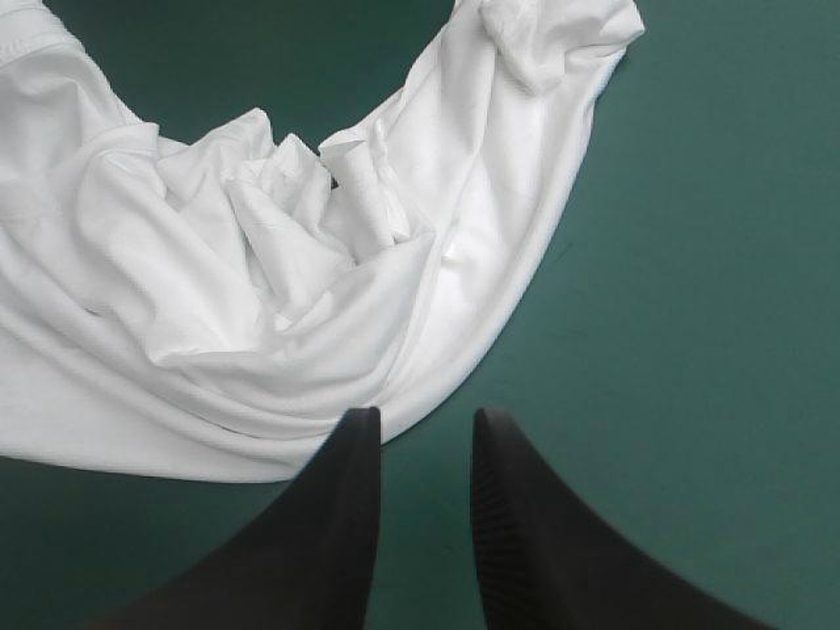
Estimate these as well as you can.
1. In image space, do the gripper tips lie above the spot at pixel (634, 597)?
yes
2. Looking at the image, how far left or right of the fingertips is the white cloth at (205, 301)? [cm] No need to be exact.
left: 12cm
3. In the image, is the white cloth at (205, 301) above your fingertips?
yes
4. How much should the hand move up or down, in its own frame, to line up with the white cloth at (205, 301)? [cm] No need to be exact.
down: 6cm
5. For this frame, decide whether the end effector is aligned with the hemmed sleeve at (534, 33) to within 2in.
no
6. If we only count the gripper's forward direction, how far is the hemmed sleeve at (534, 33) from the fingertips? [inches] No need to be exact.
roughly 11in
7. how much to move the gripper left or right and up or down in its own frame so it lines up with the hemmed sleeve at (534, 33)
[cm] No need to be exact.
right: 6cm and up: 8cm
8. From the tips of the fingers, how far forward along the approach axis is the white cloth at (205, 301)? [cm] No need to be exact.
roughly 22cm
